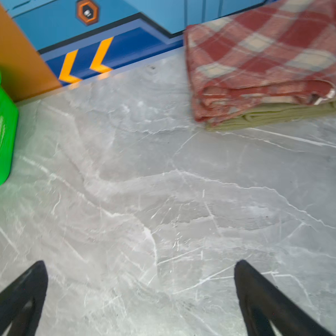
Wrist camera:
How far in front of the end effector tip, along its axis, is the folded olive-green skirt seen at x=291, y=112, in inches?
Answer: 9.4 in.
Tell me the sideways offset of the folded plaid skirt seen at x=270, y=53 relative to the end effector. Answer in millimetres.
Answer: Right 206 mm.
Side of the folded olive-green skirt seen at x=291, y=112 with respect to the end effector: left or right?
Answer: Right.
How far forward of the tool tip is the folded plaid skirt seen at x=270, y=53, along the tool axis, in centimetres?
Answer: 26.8 cm.
